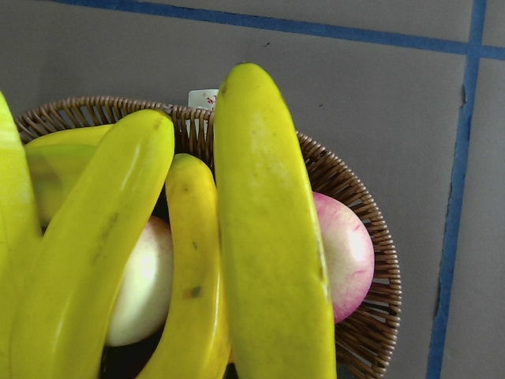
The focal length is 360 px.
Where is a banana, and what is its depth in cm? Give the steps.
Location: (274, 264)
Edges: (220, 229), (316, 217)
Apparent size = √((316 - 220)² + (229 - 217)²) = 97 px
Real size ≈ 3.4 cm
Depth = focal length · real size / apparent size = 360 · 3.4 / 97 = 12.6 cm
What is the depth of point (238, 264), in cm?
12.3
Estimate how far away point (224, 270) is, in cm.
12.9
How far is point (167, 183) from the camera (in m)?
0.235
